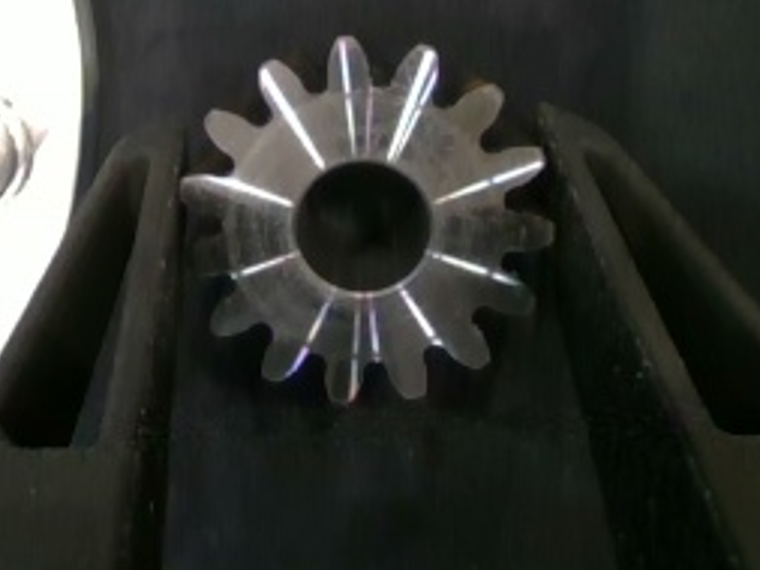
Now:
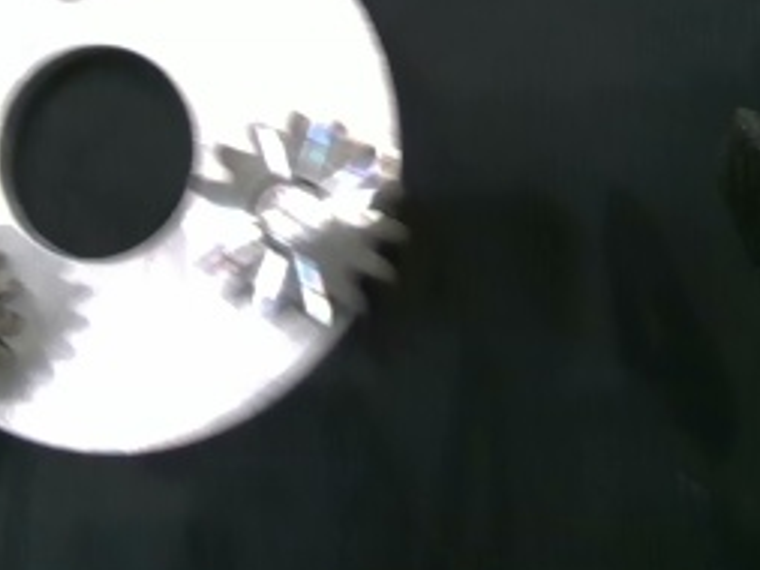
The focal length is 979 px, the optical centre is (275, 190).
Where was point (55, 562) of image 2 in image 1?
out of view
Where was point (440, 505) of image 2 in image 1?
[252, 547]
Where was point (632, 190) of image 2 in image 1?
[503, 39]
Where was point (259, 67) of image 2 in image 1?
out of view
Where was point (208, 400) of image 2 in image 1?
out of view
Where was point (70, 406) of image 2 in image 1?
out of view
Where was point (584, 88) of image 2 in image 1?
out of view
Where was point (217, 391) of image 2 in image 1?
out of view
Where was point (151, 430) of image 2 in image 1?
out of view
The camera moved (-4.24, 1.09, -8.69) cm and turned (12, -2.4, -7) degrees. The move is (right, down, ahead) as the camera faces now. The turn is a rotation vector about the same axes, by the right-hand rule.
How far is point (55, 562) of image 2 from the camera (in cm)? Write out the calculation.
Same point in image 1: out of view, so can't triangulate
Depth by eye ~ 23.4 cm
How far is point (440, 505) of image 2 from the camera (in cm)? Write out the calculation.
Same point in image 1: (252, 547)
Lens distortion: small
With the camera's turn undone = (252, 547) rotated by (-12, 2.4, 7) degrees = (231, 798)
Disparity in y = 798 - 505 = 293 px
Pixels from centre = 798 - 190 = 608 px
Depth = (focal length * move down - pixels from centre * move ahead) / disparity = (979 * 1.09 - 608 * (-8.69)) / 293 = (1067.11 - (-5283.52)) / 293 = 6350.63 / 293 = 21.7 cm
